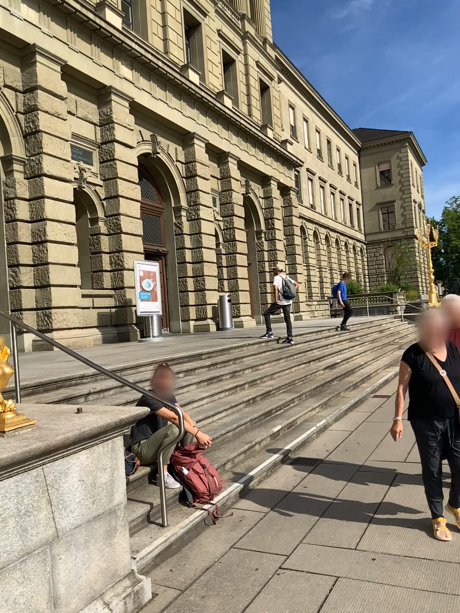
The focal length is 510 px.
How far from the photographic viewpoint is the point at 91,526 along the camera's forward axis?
2791 mm

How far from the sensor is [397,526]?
374 cm

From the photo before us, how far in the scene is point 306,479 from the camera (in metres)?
4.73

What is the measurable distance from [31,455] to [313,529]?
91.6 inches

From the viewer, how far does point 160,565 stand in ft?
11.1

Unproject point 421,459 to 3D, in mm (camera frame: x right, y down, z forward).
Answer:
(1389, 1154, 3680)

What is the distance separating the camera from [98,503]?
2848mm

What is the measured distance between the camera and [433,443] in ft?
11.8

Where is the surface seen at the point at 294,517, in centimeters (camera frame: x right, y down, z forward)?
(52, 172, 404)

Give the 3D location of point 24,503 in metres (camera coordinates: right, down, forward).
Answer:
(-0.97, 0.96, 2.41)

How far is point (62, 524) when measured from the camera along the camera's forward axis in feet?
8.57

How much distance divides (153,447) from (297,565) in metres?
1.55

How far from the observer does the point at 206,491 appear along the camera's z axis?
14.2ft

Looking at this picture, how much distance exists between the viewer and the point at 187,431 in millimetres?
4410
